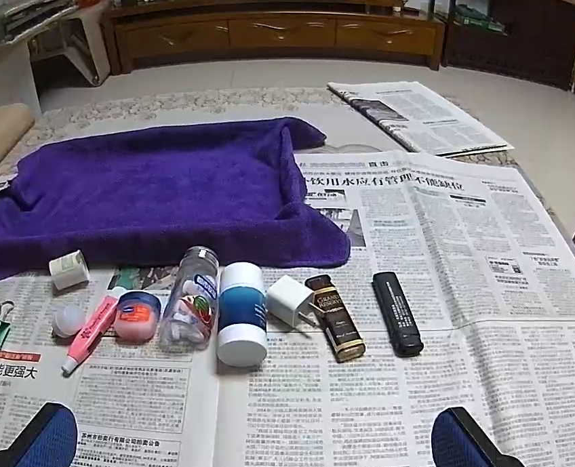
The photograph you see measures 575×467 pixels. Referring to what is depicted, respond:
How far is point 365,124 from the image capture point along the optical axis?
0.60m

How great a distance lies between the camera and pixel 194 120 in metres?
0.61

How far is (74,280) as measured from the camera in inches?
13.52

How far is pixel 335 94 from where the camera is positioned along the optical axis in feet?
2.27

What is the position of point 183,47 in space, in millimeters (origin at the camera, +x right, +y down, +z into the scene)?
(-537, -1025, 2060)

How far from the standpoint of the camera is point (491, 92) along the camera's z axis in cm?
201.7

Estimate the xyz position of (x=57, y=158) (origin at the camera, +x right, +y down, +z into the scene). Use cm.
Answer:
(-30.3, -10.9, 49.5)

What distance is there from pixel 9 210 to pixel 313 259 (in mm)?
343

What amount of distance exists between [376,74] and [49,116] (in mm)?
1727

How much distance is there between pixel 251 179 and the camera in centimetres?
47.3

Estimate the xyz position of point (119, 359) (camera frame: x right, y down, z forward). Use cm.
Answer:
(-13.0, 9.6, 29.4)

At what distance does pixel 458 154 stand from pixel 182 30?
1.92m

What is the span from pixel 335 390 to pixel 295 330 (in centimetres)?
6.1

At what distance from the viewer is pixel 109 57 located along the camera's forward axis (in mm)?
2038

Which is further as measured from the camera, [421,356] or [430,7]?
[430,7]

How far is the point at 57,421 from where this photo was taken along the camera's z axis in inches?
3.40

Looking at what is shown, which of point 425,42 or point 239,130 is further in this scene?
point 425,42

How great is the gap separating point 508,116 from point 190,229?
193.0 cm

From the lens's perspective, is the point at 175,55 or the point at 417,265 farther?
the point at 175,55

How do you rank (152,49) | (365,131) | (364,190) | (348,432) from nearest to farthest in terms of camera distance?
(348,432)
(364,190)
(365,131)
(152,49)

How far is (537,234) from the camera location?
425 mm

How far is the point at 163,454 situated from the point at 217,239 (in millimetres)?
186

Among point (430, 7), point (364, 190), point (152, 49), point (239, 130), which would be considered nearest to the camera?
point (364, 190)
